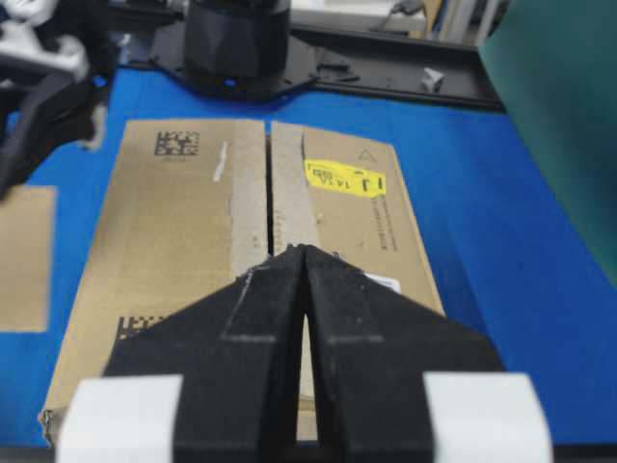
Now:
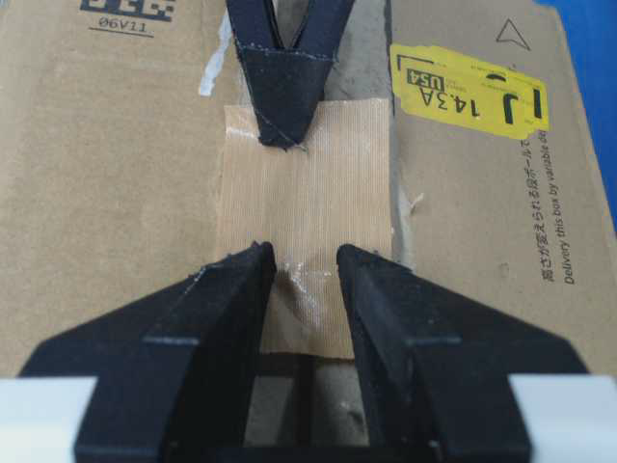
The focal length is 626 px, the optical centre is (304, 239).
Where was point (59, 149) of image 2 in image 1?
[150, 205]
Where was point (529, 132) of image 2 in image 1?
[376, 194]
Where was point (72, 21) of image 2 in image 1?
[151, 160]
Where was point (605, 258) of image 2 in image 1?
[414, 241]
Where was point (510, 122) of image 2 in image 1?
[366, 190]
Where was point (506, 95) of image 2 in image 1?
[364, 180]
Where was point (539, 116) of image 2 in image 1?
[381, 188]
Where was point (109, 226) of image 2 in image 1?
[176, 231]
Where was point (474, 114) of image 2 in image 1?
[347, 187]
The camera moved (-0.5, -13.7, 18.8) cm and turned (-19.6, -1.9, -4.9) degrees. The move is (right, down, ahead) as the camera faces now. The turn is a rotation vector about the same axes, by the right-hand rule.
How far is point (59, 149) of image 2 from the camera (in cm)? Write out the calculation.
Match in image 1: (150, 205)
Lens distortion: small
Without the rotation = (150, 205) rotated by (19.6, 1.9, 4.9) degrees = (173, -35)
Shift in y = -35 - 149 = -184 px
Pixels from centre = -35 - 239 = -274 px
Depth = (focal length × move down - pixels from centre × move ahead) / shift = (626 × (-13.7) - (-274) × 18.8) / (-184) = (-8576.2 - (-5151.2)) / (-184) = -3425 / (-184) = 18.6 cm
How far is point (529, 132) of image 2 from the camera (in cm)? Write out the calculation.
Match in image 1: (376, 194)
Lens distortion: small
Without the rotation = (376, 194) rotated by (19.6, 1.9, 4.9) degrees = (418, -28)
Shift in y = -28 - 132 = -160 px
Pixels from centre = -28 - 239 = -267 px
Depth = (focal length × move down - pixels from centre × move ahead) / shift = (626 × (-13.7) - (-267) × 18.8) / (-160) = (-8576.2 - (-5019.6)) / (-160) = -3556.6 / (-160) = 22.2 cm
